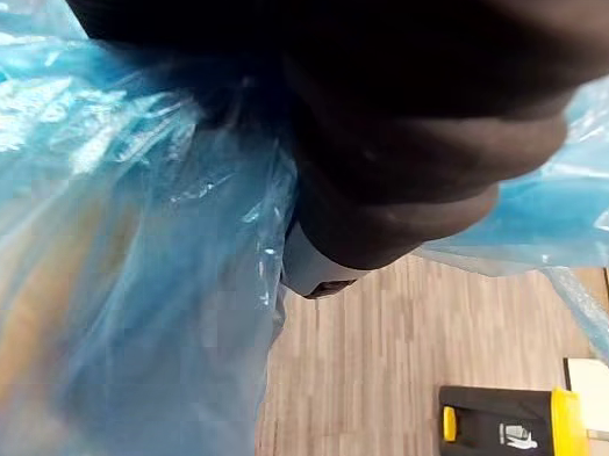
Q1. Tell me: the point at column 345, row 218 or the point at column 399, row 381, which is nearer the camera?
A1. point at column 345, row 218

